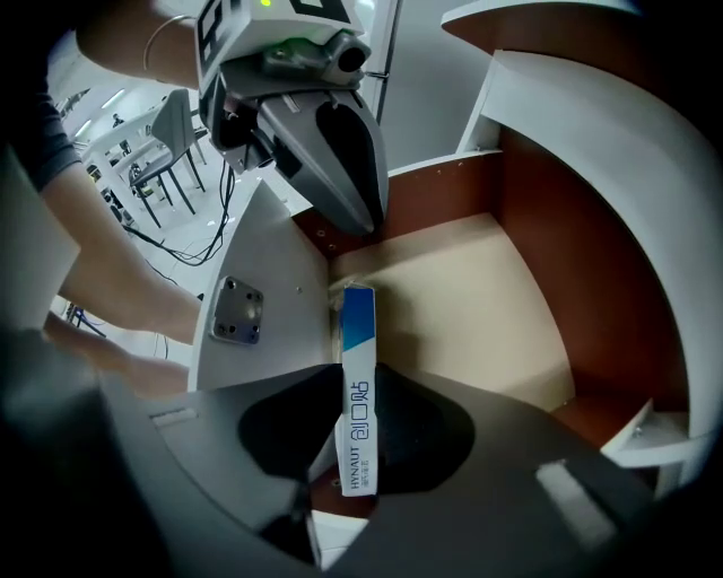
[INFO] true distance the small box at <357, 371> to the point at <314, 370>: 3.1 centimeters
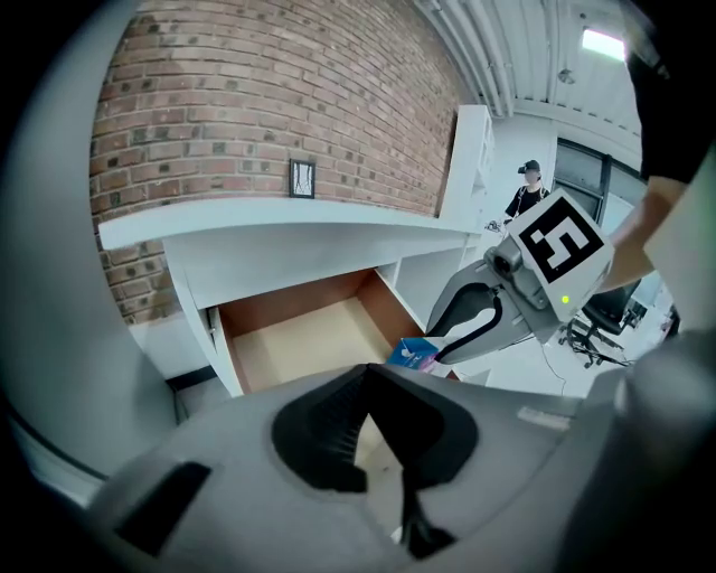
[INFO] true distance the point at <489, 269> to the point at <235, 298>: 26.8 centimeters
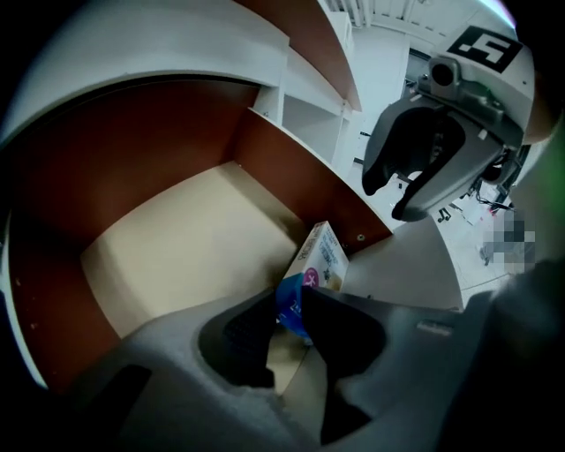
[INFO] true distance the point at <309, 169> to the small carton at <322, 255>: 11.4 centimeters
